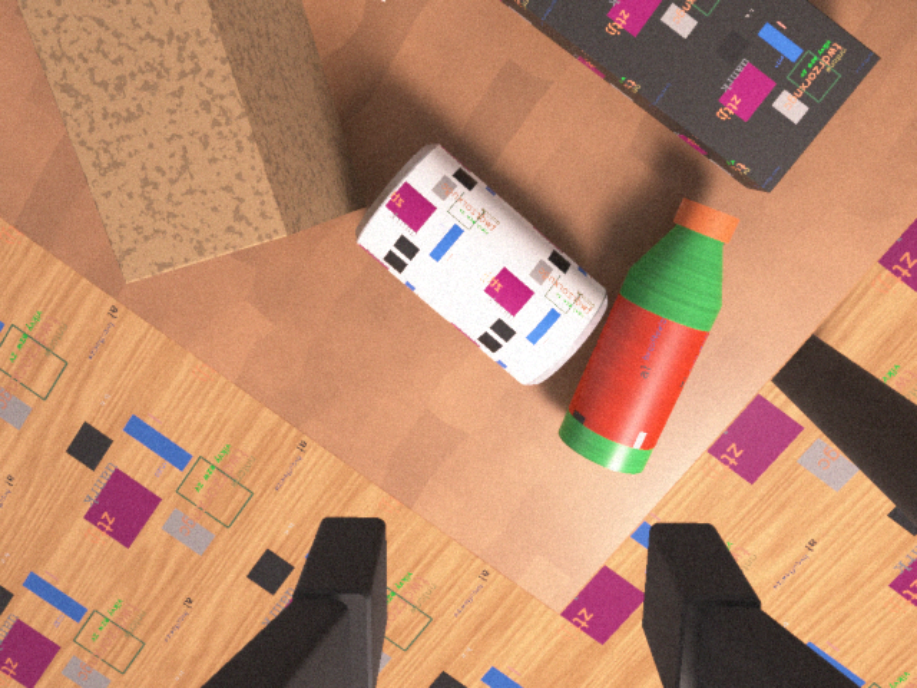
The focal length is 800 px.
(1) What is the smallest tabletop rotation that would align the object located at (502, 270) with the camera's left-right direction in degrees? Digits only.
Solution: 40
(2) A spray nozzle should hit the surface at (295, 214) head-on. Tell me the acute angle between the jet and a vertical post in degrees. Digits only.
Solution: 90
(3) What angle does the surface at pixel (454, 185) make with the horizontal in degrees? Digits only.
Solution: 49
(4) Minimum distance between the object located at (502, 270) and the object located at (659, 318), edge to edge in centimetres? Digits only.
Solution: 0.6
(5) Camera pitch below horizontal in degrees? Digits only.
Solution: 75
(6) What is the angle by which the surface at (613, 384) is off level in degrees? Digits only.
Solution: 30
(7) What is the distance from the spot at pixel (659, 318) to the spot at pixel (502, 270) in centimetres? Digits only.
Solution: 8.3
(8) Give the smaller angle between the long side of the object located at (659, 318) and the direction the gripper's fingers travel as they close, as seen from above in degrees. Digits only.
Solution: 70
